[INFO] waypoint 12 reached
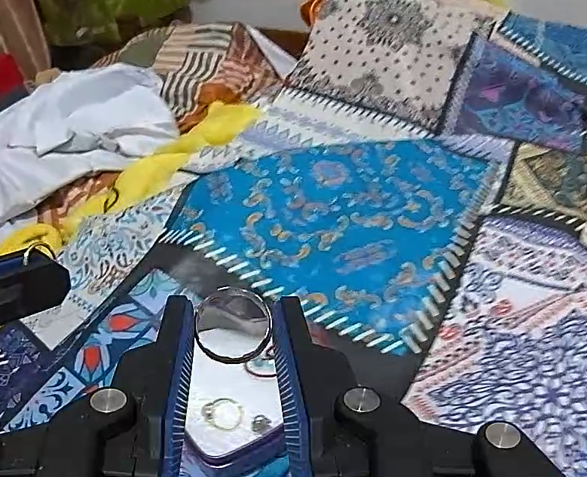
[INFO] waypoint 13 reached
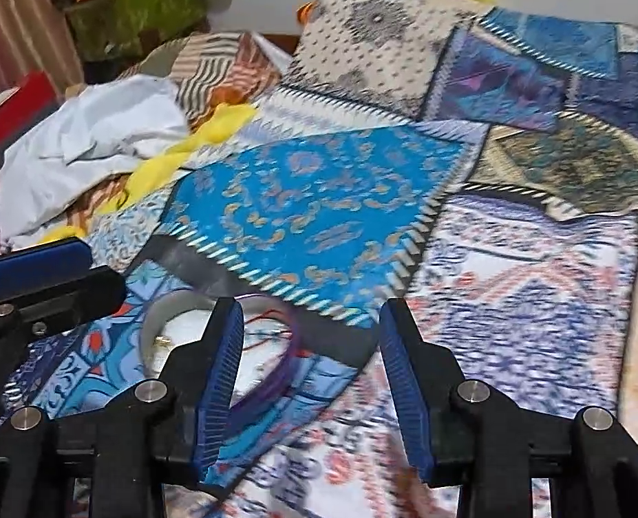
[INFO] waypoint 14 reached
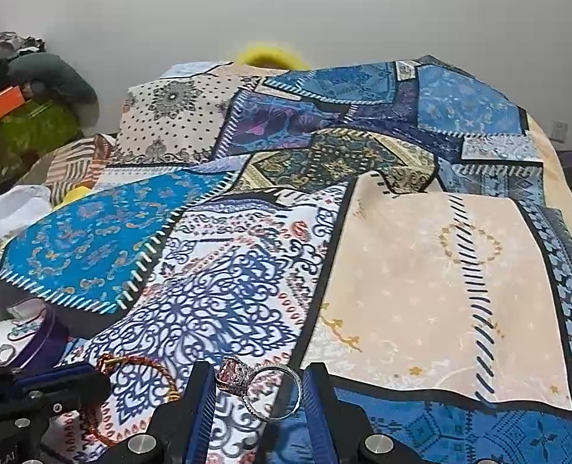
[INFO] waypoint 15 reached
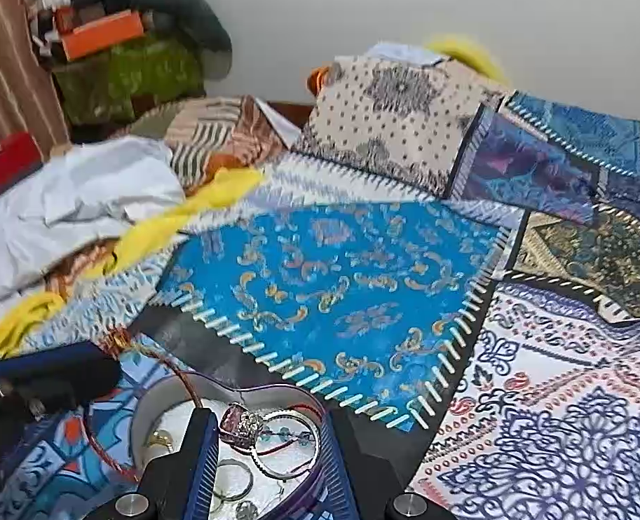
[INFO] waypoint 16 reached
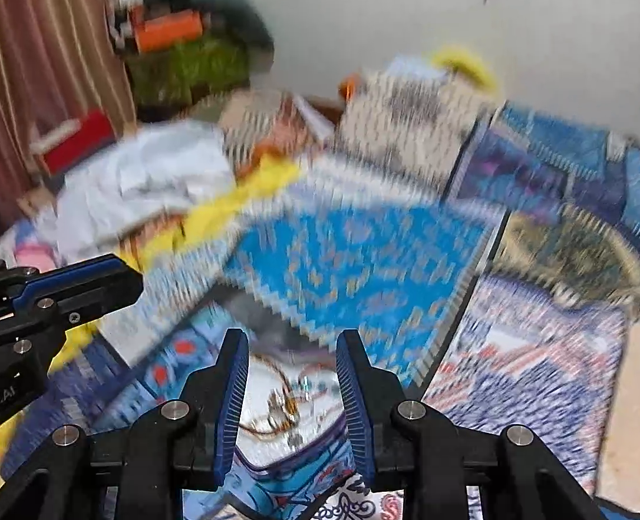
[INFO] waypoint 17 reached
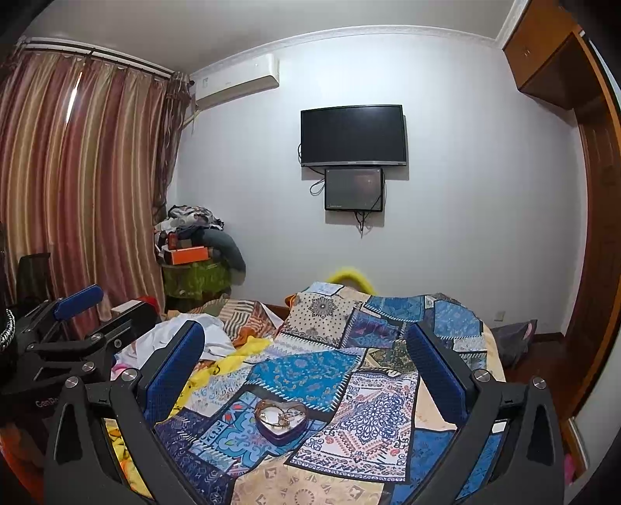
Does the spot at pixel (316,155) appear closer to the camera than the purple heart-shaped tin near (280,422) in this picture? Nope.
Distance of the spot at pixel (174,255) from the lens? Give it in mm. 1558 millimeters.
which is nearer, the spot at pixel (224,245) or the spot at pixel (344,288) The spot at pixel (344,288).
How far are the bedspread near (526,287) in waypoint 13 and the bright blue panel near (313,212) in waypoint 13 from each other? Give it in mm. 180 millimeters.
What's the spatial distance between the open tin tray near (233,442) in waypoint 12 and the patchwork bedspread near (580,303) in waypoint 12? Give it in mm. 223 millimeters.
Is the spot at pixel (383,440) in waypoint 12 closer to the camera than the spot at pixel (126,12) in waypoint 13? Yep.
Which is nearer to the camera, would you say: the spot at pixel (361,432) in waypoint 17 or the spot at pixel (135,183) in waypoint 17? The spot at pixel (361,432) in waypoint 17.
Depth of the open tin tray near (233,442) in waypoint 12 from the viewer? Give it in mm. 218 millimeters.
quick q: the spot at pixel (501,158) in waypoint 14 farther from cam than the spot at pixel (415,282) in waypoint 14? Yep.
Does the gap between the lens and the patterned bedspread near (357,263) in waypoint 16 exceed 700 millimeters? Nope.
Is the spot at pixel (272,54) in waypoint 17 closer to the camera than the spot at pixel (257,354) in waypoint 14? Nope.
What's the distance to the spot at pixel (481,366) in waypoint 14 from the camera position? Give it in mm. 171 millimeters.
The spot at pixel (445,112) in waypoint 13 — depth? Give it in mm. 541 millimeters.
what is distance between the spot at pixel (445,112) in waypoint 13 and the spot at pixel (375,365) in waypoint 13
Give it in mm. 411 millimeters.
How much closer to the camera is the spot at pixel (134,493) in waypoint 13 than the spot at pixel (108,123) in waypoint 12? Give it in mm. 742 millimeters.
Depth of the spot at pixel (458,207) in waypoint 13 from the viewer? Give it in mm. 326 millimeters.
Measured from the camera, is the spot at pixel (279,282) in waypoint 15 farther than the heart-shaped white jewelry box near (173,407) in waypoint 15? Yep.
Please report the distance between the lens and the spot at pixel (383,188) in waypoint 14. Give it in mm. 335 millimeters.
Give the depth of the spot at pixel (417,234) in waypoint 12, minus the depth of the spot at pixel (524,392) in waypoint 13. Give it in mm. 147 millimeters.
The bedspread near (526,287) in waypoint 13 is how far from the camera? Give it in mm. 249 millimeters.
